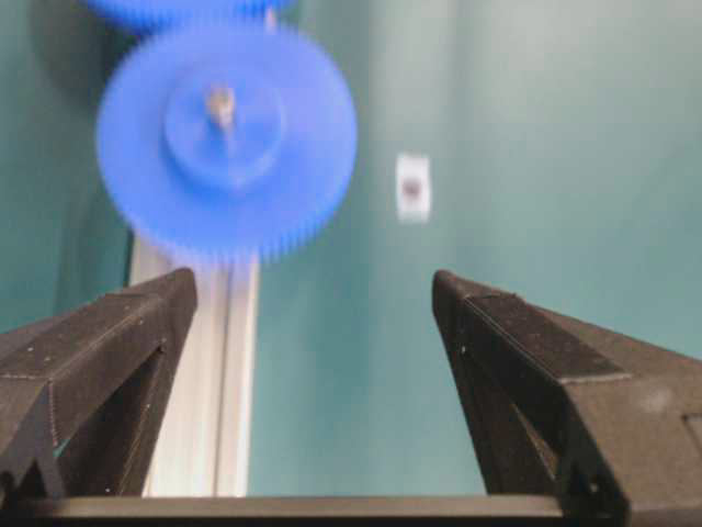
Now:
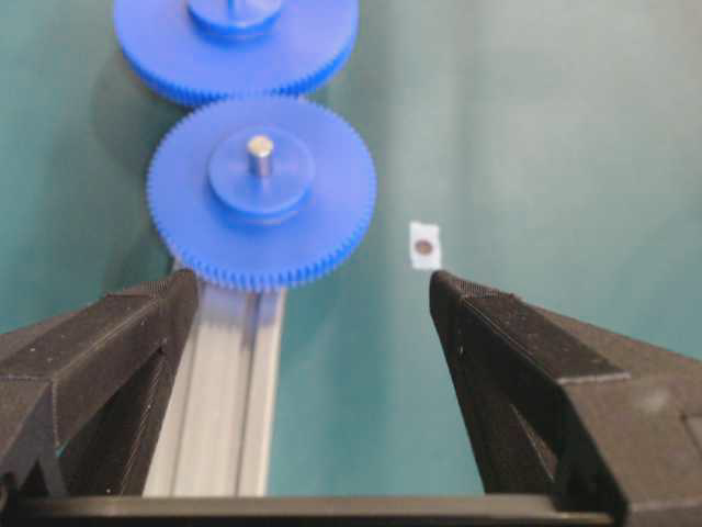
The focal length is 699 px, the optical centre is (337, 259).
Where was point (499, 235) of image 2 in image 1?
[495, 171]
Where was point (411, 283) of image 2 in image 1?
[398, 232]
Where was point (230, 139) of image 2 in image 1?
[188, 88]
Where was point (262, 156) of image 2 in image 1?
[224, 112]
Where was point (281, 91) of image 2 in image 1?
[244, 9]
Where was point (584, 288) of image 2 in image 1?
[585, 231]
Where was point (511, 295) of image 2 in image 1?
on the gripper
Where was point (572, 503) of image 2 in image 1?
on the gripper
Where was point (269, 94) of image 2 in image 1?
[231, 16]
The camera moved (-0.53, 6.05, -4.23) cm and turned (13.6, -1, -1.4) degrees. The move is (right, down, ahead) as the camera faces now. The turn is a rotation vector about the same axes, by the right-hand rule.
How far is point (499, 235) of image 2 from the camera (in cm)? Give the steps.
Same point in image 1: (495, 171)
Lens distortion: small
Without the rotation = (495, 171) rotated by (-13.6, 1, 1.4) degrees = (508, 342)
Disparity in y = 342 - 235 = 107 px
Pixels from centre = 342 - 259 = 83 px
Depth = (focal length · move down - pixels from centre · move ahead) / disparity = (699 · 6.05 - 83 · (-4.23)) / 107 = (4228.95 - (-351.09)) / 107 = 4580.04 / 107 = 42.8 cm
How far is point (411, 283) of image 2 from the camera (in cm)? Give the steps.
Same point in image 1: (398, 232)
Lens distortion: small
Without the rotation = (398, 232) rotated by (-13.6, 1, 1.4) degrees = (410, 402)
Disparity in y = 402 - 283 = 119 px
Pixels from centre = 402 - 259 = 143 px
Depth = (focal length · move down - pixels from centre · move ahead) / disparity = (699 · 6.05 - 143 · (-4.23)) / 119 = (4228.95 - (-604.89)) / 119 = 4833.84 / 119 = 40.6 cm
